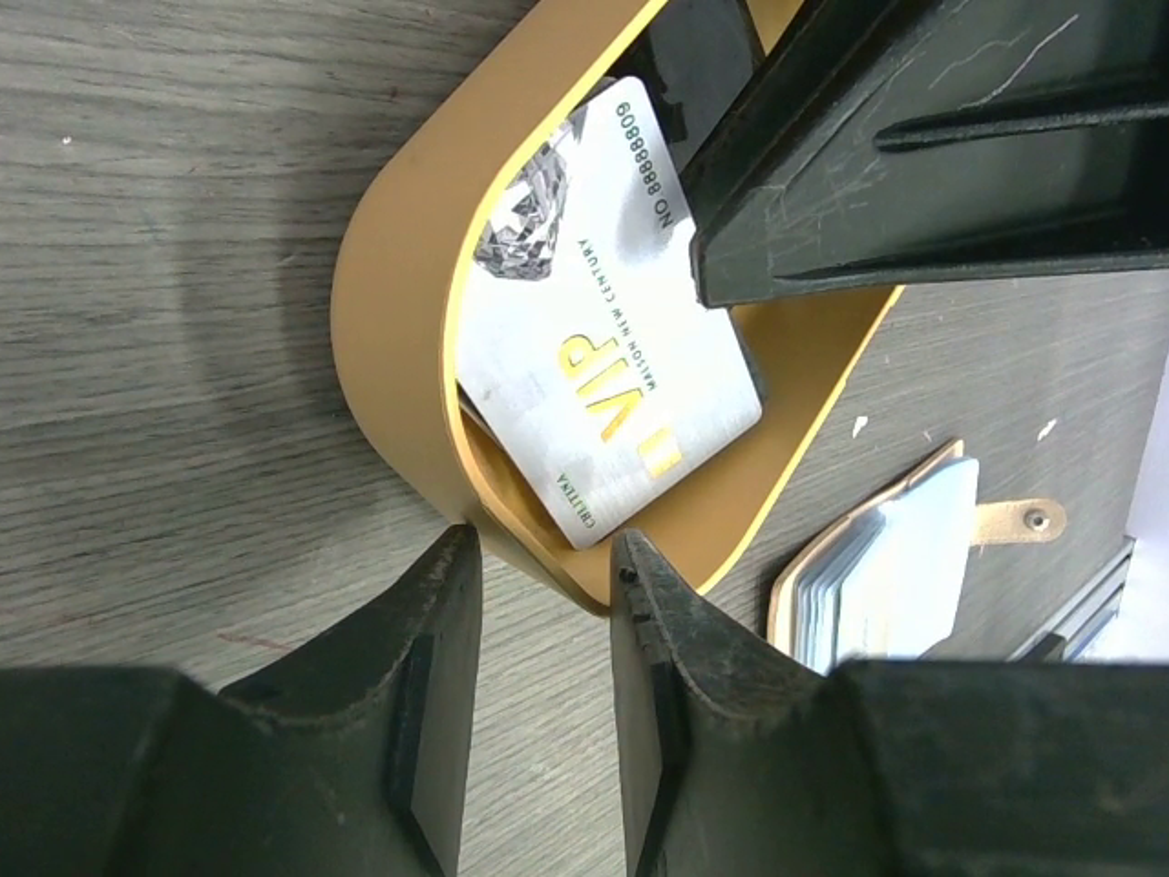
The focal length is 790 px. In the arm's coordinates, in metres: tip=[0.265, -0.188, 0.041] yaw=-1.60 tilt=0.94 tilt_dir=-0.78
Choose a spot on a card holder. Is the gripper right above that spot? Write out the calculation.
Card holder: at (875, 567)
Spot straight below the gripper: (540, 538)
Error right in the picture ≈ 0.180 m
Error up in the picture ≈ -0.062 m
Picture right, in the arm's axes = (cos(yaw), sin(yaw)) = (cos(-1.60), sin(-1.60)) = (-0.029, -1.000)
Picture up, in the arm's axes = (-sin(yaw), cos(yaw)) = (1.000, -0.029)
Move = error right · picture right + error up · picture up = 0.180 · (-0.029, -1.000) + (-0.062) · (1.000, -0.029) = (-0.067, -0.178) m
Target = tip + move = (0.265, -0.188) + (-0.067, -0.178) = (0.198, -0.366) m
Distance to move = √((-0.067)² + (-0.178)²) = 0.190 m
Lined up (within 0.02 m)? 0.190 ≥ 0.02, so no
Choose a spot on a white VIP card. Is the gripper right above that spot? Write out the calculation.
White VIP card: at (601, 348)
Spot straight below the gripper: (540, 538)
Error right in the picture ≈ 0.020 m
Error up in the picture ≈ 0.034 m
Picture right, in the arm's axes = (cos(yaw), sin(yaw)) = (cos(-1.60), sin(-1.60)) = (-0.029, -1.000)
Picture up, in the arm's axes = (-sin(yaw), cos(yaw)) = (1.000, -0.029)
Move = error right · picture right + error up · picture up = 0.020 · (-0.029, -1.000) + 0.034 · (1.000, -0.029) = (0.033, -0.021) m
Target = tip + move = (0.265, -0.188) + (0.033, -0.021) = (0.298, -0.209) m
Distance to move = √(0.033² + (-0.021)²) = 0.039 m
Lined up (within 0.02 m)? 0.039 ≥ 0.02, so no
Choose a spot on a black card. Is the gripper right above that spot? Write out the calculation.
Black card: at (693, 64)
Spot straight below the gripper: (540, 538)
Error right in the picture ≈ 0.054 m
Error up in the picture ≈ 0.093 m
Picture right, in the arm's axes = (cos(yaw), sin(yaw)) = (cos(-1.60), sin(-1.60)) = (-0.029, -1.000)
Picture up, in the arm's axes = (-sin(yaw), cos(yaw)) = (1.000, -0.029)
Move = error right · picture right + error up · picture up = 0.054 · (-0.029, -1.000) + 0.093 · (1.000, -0.029) = (0.091, -0.057) m
Target = tip + move = (0.265, -0.188) + (0.091, -0.057) = (0.356, -0.245) m
Distance to move = √(0.091² + (-0.057)²) = 0.107 m
Lined up (within 0.02 m)? 0.107 ≥ 0.02, so no
